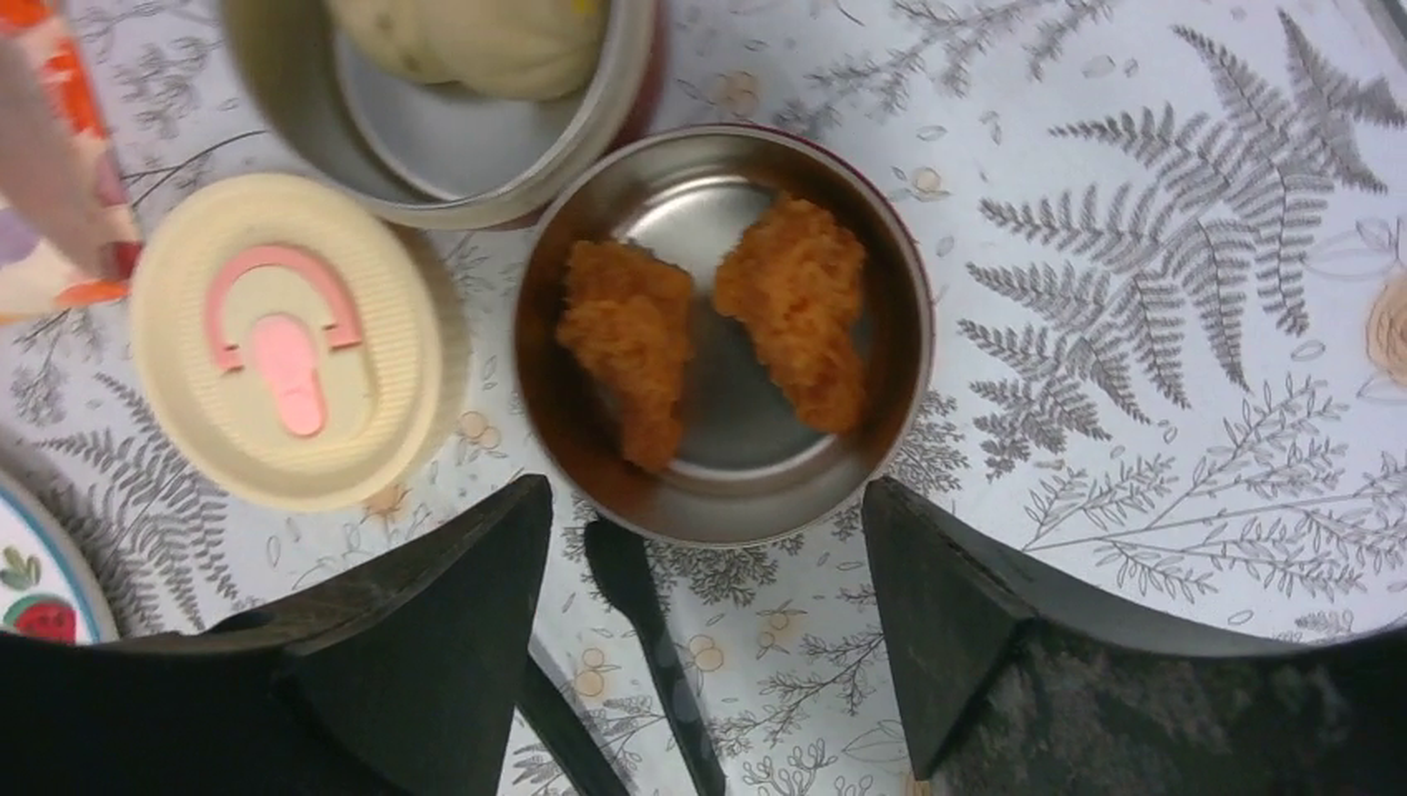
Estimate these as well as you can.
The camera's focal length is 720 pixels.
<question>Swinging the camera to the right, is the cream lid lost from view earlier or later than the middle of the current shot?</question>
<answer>Earlier</answer>
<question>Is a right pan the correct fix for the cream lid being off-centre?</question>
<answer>No</answer>
